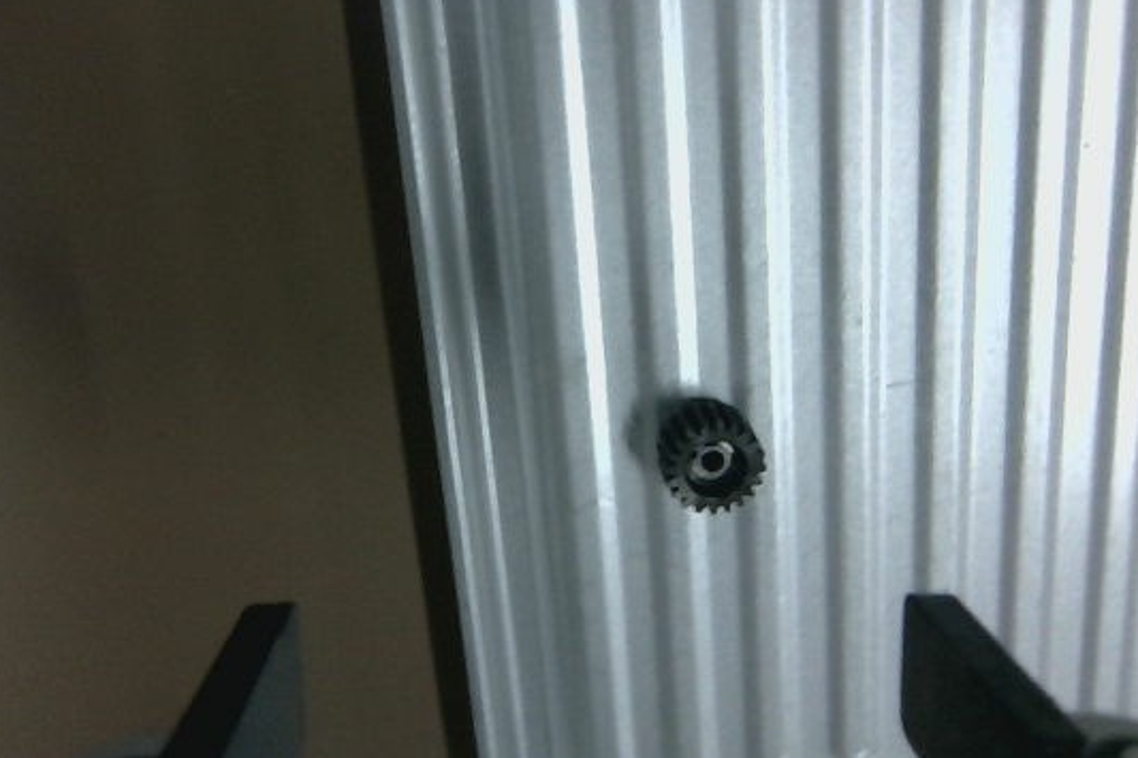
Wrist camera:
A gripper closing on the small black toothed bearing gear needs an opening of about 20mm.
